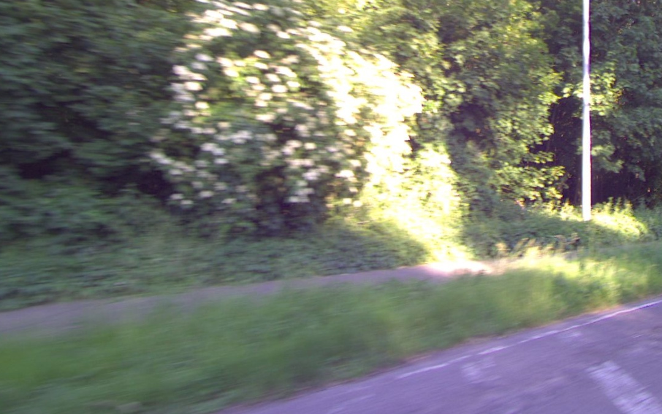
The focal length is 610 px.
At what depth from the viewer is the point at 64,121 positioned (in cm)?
925

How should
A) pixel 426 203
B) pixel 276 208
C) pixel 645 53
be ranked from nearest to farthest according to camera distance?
pixel 276 208 → pixel 426 203 → pixel 645 53

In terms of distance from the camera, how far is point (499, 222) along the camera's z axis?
12250 mm

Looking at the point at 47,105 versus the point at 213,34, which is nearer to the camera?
the point at 213,34

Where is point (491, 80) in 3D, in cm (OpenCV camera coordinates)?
(429, -325, 1568)

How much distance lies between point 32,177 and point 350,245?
4809 millimetres

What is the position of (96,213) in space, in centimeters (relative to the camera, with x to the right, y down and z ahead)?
(-337, 9, 947)

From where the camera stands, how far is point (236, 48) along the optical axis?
9527mm

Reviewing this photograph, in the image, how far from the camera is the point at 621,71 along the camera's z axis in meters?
18.2

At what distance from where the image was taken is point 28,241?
827 centimetres

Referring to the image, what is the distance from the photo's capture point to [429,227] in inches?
454

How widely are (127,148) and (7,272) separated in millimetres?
2173

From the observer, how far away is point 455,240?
36.7ft

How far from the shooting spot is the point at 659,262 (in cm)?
870

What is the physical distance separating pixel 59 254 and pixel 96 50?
288cm

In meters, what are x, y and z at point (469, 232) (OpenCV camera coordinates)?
(2.82, 0.50, 12.15)

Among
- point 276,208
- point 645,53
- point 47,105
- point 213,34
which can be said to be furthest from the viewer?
point 645,53

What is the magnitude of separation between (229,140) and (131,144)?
1441mm

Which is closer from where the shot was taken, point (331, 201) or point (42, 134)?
point (42, 134)

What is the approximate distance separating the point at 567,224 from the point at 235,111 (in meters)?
8.43

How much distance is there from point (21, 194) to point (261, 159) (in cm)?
302

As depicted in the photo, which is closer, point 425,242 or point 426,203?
point 425,242

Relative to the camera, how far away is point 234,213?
10696 mm
